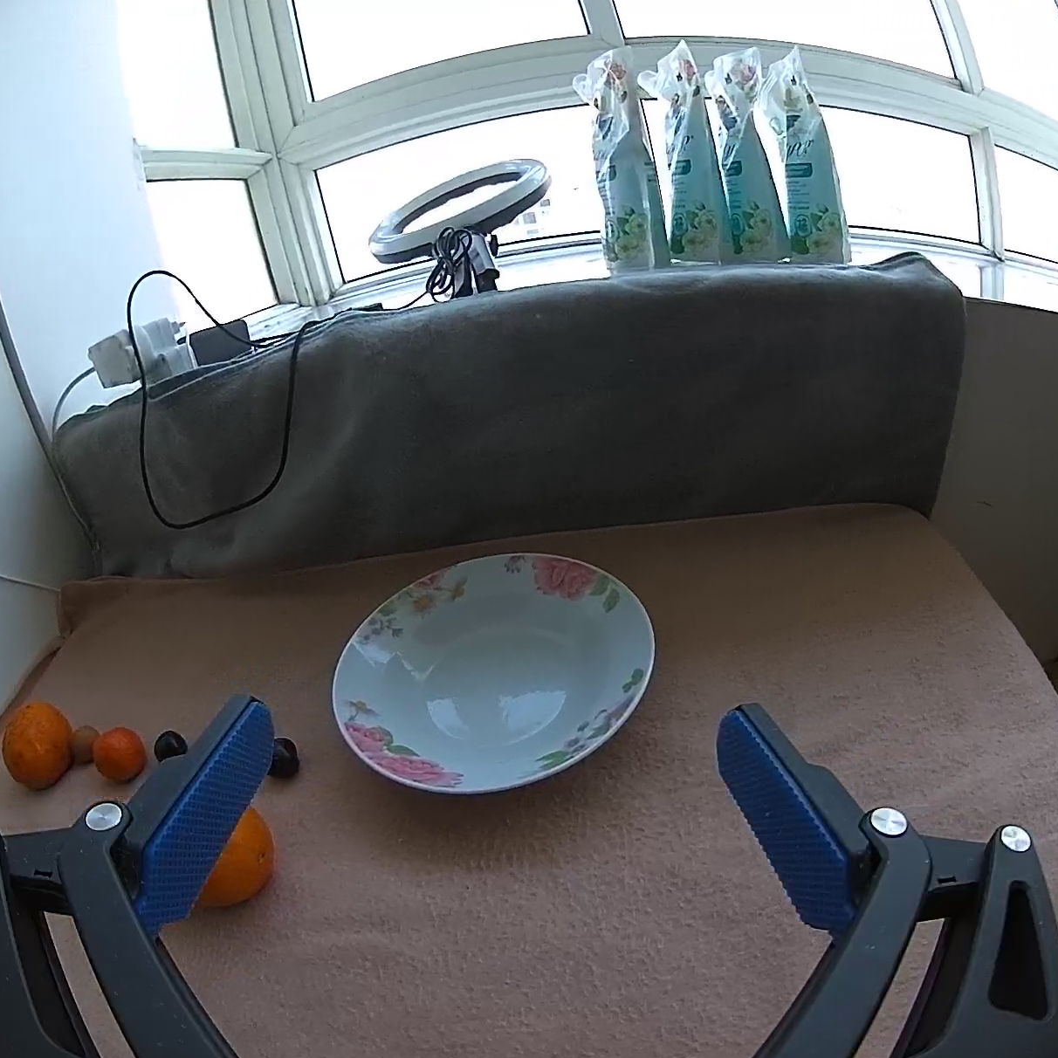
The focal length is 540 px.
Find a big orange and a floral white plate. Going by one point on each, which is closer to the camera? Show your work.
Big orange: pixel (243, 869), depth ≈ 20.0 cm
Floral white plate: pixel (490, 676), depth ≈ 31.3 cm
Compare the depths: 20.0 < 31.3
Closer to the camera: big orange
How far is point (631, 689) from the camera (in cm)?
24.9
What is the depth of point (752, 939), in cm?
15.2
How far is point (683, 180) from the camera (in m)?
0.39
